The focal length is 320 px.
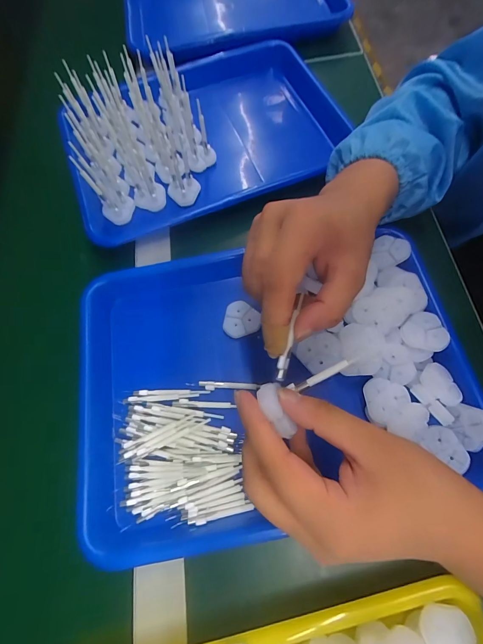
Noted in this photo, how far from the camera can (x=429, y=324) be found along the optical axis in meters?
0.274

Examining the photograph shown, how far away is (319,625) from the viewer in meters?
0.207

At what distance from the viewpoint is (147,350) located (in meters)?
0.327

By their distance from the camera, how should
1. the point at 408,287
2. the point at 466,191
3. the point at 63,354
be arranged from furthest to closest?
the point at 63,354 → the point at 466,191 → the point at 408,287

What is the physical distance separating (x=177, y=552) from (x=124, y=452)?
85 millimetres

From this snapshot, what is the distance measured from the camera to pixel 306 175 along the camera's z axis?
13.87 inches

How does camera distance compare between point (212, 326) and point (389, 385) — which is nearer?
point (389, 385)

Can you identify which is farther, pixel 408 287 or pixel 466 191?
pixel 466 191

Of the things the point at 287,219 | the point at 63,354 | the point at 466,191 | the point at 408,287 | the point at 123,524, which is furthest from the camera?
the point at 63,354

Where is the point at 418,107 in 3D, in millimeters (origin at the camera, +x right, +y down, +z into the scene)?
(158, -191, 281)

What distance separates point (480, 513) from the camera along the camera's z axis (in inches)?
6.98

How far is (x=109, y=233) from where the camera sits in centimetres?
34.6

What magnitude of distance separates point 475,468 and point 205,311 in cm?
26.9

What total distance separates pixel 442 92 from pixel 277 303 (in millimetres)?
285

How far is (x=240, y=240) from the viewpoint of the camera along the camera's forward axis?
39.8 cm

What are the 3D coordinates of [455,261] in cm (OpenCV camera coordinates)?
(22.6, -6.4, 33.3)

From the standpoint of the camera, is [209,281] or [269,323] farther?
[209,281]

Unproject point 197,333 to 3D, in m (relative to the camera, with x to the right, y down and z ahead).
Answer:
(-0.047, 0.013, 0.339)

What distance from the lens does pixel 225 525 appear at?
24.0 cm

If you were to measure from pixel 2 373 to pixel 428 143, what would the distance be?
2.776 feet

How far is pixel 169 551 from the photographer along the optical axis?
230 mm

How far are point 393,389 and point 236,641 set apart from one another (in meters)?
0.211

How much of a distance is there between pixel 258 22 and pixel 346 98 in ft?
0.942
